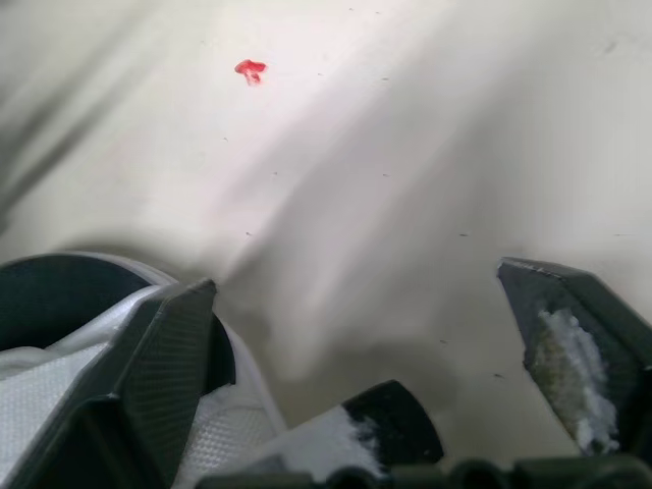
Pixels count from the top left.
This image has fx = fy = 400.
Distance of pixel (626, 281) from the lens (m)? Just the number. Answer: 0.097
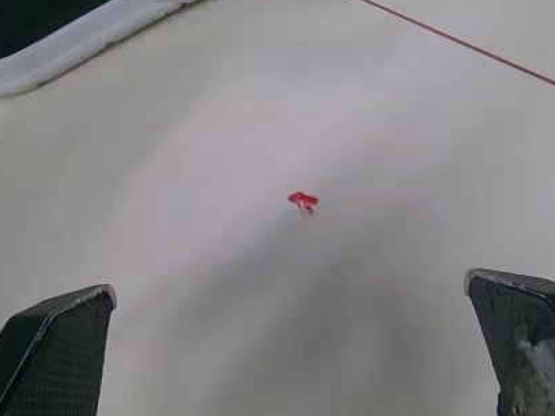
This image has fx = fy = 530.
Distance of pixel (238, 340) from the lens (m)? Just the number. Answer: 0.177
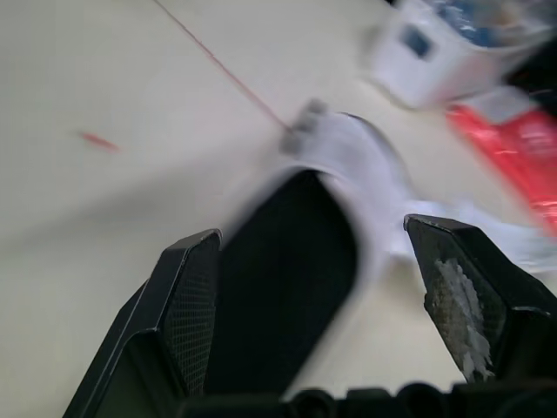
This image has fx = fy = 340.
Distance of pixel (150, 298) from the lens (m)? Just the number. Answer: 0.065
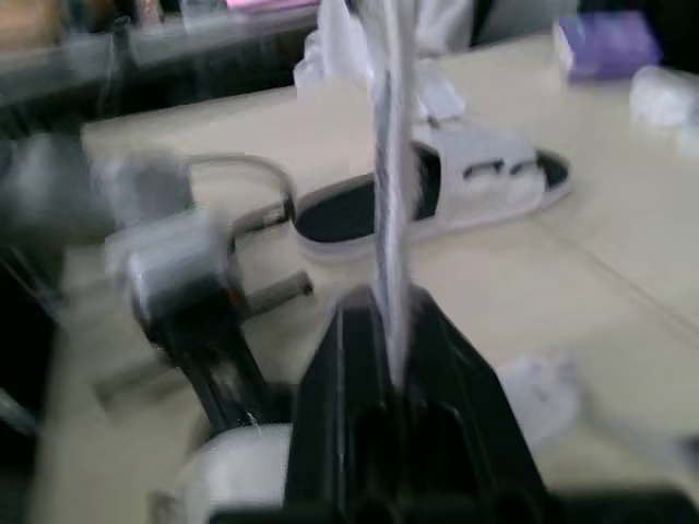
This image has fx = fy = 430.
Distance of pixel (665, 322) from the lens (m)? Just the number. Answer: 0.243
